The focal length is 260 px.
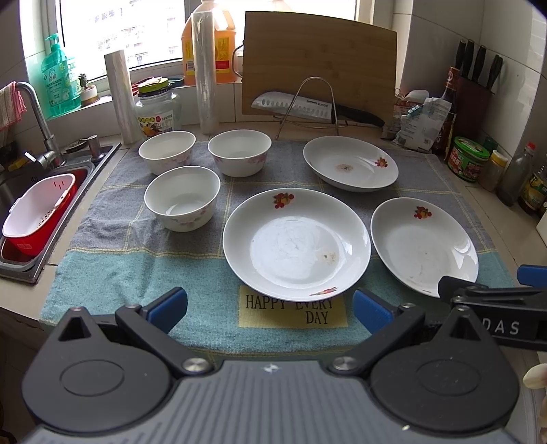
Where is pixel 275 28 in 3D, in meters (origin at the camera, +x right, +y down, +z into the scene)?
(0.010, -0.430, 0.420)

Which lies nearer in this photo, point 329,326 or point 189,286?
point 329,326

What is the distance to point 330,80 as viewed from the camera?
1.571 ft

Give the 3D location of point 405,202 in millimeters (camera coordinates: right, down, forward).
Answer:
(214, -43, 362)

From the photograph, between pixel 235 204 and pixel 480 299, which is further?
pixel 235 204

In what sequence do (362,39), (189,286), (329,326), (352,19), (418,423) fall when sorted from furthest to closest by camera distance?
(352,19) > (362,39) > (189,286) > (329,326) > (418,423)

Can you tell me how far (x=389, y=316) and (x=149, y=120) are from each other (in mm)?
567

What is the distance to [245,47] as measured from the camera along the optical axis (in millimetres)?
441

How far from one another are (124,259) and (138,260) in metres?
0.028

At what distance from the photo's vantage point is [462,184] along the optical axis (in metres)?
0.468

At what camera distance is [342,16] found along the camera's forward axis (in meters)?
0.540

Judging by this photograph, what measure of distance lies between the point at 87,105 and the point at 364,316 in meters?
0.831

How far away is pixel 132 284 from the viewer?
0.280 m

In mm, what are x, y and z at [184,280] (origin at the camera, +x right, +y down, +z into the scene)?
(-106, 63, 293)

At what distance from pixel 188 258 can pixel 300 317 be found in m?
0.160

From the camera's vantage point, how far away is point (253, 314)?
0.268 meters

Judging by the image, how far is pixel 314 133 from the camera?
22.39 inches

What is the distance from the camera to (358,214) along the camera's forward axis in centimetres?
38.1

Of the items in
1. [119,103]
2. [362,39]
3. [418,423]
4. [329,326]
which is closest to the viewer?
[418,423]

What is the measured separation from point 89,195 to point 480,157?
84.9 cm

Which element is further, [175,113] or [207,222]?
[175,113]

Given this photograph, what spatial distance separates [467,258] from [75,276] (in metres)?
0.571

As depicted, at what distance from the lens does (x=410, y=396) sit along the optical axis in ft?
0.142
